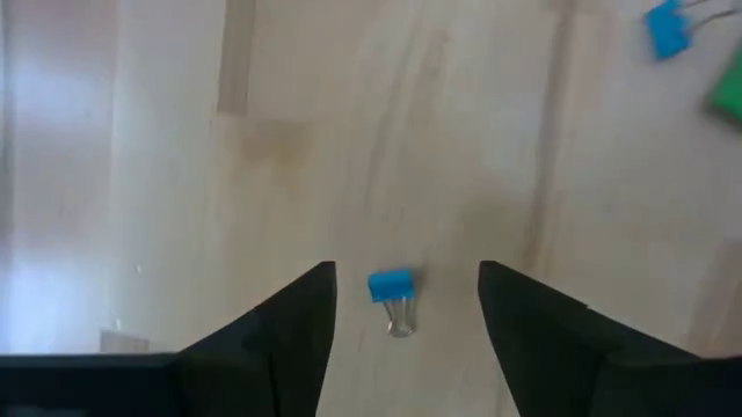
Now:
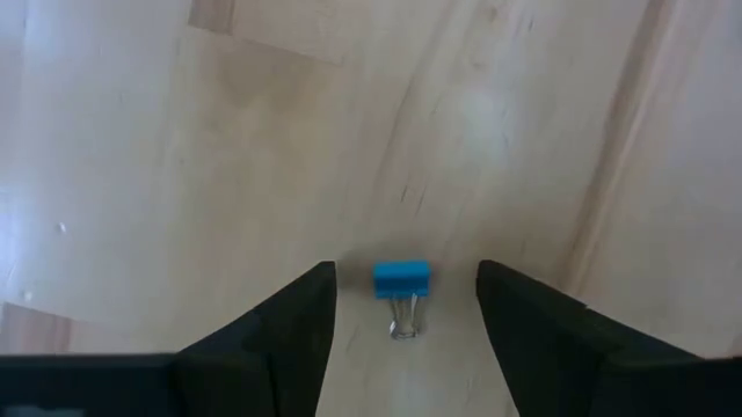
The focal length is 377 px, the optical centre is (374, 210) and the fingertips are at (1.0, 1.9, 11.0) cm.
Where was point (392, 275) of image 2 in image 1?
[383, 281]
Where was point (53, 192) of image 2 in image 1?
[132, 243]
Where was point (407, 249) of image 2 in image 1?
[394, 260]
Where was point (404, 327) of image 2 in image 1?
[399, 326]
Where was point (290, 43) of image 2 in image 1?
[287, 115]
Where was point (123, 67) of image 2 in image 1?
[176, 148]
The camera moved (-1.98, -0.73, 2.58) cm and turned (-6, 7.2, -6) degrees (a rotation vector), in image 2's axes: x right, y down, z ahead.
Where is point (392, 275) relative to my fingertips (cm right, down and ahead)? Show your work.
Same point in image 1: (383, 281)
Lens distortion: small
Corrected for the turn = (383, 281) rotated by (6, -7.2, 6) degrees = (330, 239)
Parallax in x = 330 − 392 = -62 px
Pixels from centre = 330 − 374 = -44 px
Depth = (focal length × move right − pixels from centre × move ahead) ÷ parallax = (377 × (-1.98) − (-44) × 2.58) ÷ (-62) = (-746.46 − (-113.52)) ÷ (-62) = -632.94 ÷ (-62) = 10.2 cm
Right of the camera = (x − centre x) × depth ÷ focal length = (392 − 374) × 10.2 ÷ 377 = 0.5 cm
Down from the camera = (y − centre y) × depth ÷ focal length = (275 − 210) × 10.2 ÷ 377 = 1.8 cm
Offset = (right, down, depth) − fingertips = (0.5, 1.8, 10.2) − (1.0, 1.9, 11.0) = (-0.5, -0.1, -0.8) cm
If I closed now, would that point be between the fingertips? yes
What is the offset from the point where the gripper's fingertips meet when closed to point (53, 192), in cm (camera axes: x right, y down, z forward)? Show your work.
Same point in image 1: (132, 243)
Lens distortion: small
Corrected for the turn = (132, 243) rotated by (6, -7.2, 6) degrees = (59, 174)
Parallax in y = 174 − 192 = -18 px
Pixels from centre = 174 − 210 = -36 px
Depth = (focal length × move down − pixels from centre × move ahead) ÷ parallax = (377 × (-0.73) − (-36) × 2.58) ÷ (-18) = (-275.21 − (-92.88)) ÷ (-18) = -182.33 ÷ (-18) = 10.1 cm
Right of the camera = (x − centre x) × depth ÷ focal length = (53 − 374) × 10.1 ÷ 377 = -8.6 cm
Down from the camera = (y − centre y) × depth ÷ focal length = (192 − 210) × 10.1 ÷ 377 = -0.5 cm
Offset = (right, down, depth) − fingertips = (-8.6, -0.5, 10.1) − (1.0, 1.9, 11.0) = (-9.6, -2.4, -0.9) cm
If I closed now, would that point be between the fingertips? no
